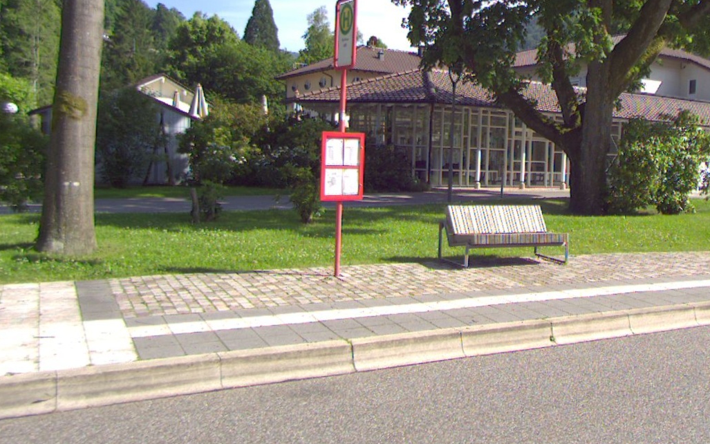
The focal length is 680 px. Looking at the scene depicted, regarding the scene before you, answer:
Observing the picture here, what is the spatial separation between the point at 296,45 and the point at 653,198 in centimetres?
6411

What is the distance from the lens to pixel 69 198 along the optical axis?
8.75 meters

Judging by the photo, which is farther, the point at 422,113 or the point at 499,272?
the point at 422,113

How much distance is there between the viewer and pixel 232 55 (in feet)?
232

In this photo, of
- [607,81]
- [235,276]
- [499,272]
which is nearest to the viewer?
[235,276]

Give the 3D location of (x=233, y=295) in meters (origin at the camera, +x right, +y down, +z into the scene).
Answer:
(-1.14, 0.67, 6.83)

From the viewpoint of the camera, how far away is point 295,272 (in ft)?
25.6

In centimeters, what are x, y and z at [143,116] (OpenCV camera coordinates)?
(-703, -345, 2410)

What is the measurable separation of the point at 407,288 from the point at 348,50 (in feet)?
8.50

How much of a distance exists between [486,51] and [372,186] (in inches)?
427

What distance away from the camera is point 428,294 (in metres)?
6.93

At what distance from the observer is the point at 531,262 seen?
887 cm

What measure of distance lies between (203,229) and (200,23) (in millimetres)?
67866

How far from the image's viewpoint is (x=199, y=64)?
7278 cm

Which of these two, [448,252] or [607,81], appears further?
[607,81]

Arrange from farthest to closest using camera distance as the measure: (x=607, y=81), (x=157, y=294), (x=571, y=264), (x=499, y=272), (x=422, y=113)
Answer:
(x=422, y=113) > (x=607, y=81) > (x=571, y=264) > (x=499, y=272) > (x=157, y=294)

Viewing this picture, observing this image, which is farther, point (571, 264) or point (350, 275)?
point (571, 264)

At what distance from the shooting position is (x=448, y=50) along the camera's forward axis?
48.7 ft

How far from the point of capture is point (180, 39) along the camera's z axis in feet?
247

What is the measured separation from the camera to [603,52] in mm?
16369

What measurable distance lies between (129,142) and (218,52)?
47269 mm

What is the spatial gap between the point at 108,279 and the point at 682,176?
14420mm

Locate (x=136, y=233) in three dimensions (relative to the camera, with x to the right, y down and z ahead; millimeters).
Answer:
(-3044, 142, 10211)
